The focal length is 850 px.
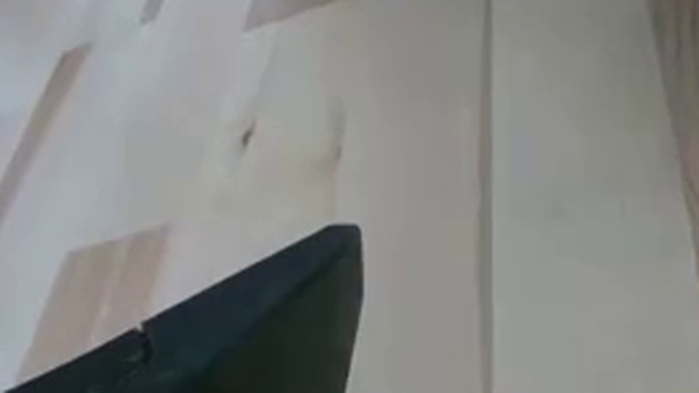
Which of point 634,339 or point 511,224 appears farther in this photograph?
point 511,224

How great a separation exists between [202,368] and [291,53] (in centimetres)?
20.8

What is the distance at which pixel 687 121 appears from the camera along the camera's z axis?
0.588 ft

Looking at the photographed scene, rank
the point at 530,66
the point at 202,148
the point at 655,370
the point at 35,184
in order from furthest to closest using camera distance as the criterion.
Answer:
the point at 35,184, the point at 202,148, the point at 530,66, the point at 655,370

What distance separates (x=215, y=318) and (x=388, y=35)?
0.182m

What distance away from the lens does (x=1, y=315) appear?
271 millimetres

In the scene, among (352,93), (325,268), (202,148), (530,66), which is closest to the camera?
(325,268)

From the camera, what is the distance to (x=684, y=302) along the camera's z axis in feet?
0.517

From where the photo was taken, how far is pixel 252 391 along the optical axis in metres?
0.080

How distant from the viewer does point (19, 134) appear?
329 mm

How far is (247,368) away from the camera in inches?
3.13

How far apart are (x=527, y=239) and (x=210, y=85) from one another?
13.7 centimetres

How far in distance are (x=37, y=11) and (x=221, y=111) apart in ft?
0.494

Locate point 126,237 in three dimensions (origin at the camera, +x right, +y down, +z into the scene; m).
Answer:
(-0.061, 0.011, 0.262)

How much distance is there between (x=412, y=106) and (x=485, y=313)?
0.230ft

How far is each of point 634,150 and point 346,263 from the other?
10.5 centimetres

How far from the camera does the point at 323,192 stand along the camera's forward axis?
229 millimetres

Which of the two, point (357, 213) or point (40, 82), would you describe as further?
point (40, 82)

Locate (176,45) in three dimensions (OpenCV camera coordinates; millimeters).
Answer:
(-59, -53, 312)

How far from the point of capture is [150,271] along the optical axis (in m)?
0.248

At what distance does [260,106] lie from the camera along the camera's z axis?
266mm

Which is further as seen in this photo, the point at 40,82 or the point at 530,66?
the point at 40,82

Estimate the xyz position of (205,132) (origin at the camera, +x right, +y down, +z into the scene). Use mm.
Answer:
(-42, -20, 272)
